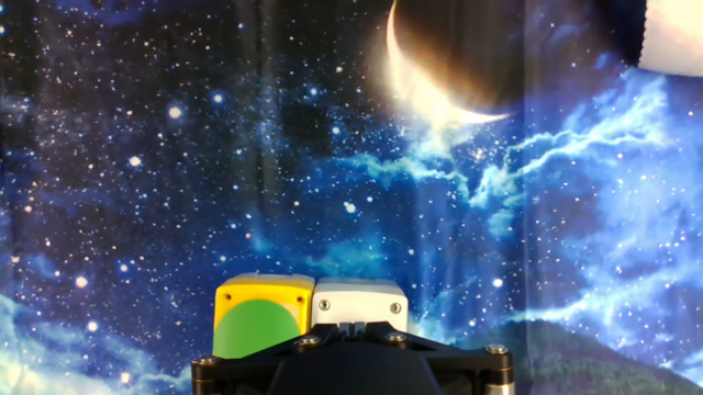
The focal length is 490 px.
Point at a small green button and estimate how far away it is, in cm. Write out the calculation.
Pixel: (257, 325)
Endpoints: (213, 340), (289, 312)
Size in pixels = √((289 − 213)² + (340 − 312)²) = 81 px
True size ≈ 5.7 cm
Depth = focal length × true size ÷ size in pixels = 490 × 5.7 ÷ 81 = 34.5 cm
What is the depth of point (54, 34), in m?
0.421
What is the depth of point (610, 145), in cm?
43.6
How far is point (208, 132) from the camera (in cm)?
42.6
